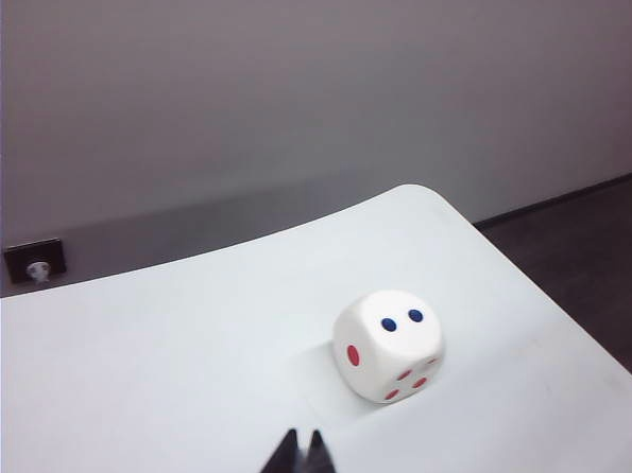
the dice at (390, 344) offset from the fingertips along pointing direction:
268 millimeters
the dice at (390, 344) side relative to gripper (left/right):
right
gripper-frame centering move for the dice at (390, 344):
right by 43 millimeters, down by 193 millimeters
